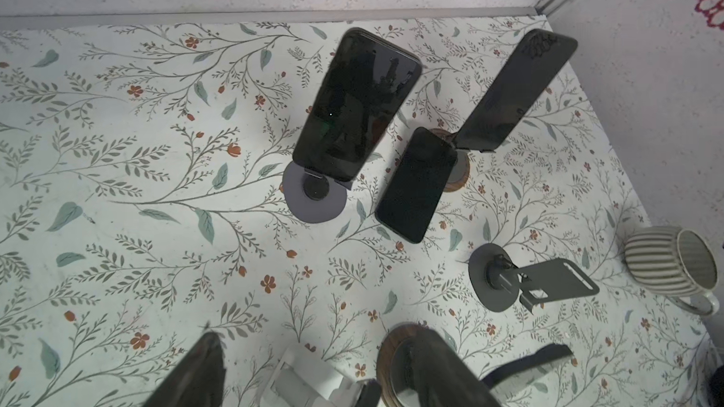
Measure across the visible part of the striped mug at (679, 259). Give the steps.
Actual span ≈ 10.5 cm
Edge pixels: (660, 295), (695, 232)
Span in pixels = √((695 − 660)² + (295 − 232)²) = 72 px
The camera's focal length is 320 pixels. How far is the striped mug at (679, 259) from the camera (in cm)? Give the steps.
Distance from the camera = focal length × actual span ÷ span in pixels = 320 × 10.5 ÷ 72 = 46.7 cm
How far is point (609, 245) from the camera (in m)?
0.54
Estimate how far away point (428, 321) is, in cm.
39.3
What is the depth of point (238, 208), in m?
0.36
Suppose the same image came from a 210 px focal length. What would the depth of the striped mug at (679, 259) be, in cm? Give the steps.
Distance from the camera = focal length × actual span ÷ span in pixels = 210 × 10.5 ÷ 72 = 30.6 cm
